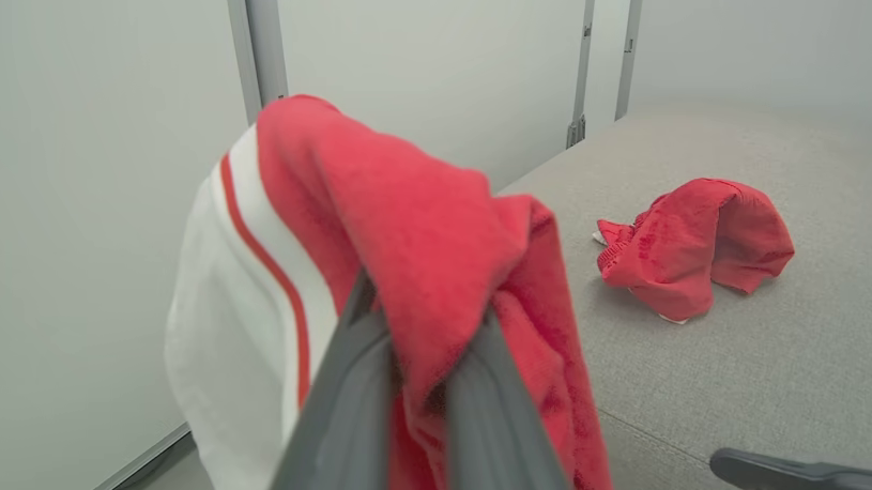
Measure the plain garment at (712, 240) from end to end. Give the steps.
Real size: about 17.1 cm
Endpoints: (610, 285), (778, 212)
Size in pixels = sqrt((778 - 610)^2 + (285 - 212)^2) = 183 px
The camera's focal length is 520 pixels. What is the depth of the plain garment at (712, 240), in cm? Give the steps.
Depth = focal length * real size / size in pixels = 520 * 17.1 / 183 = 48.6 cm
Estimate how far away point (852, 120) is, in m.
1.189
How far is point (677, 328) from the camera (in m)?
0.482
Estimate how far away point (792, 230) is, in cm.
62.5
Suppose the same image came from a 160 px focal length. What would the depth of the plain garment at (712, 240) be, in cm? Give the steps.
Depth = focal length * real size / size in pixels = 160 * 17.1 / 183 = 15.0 cm
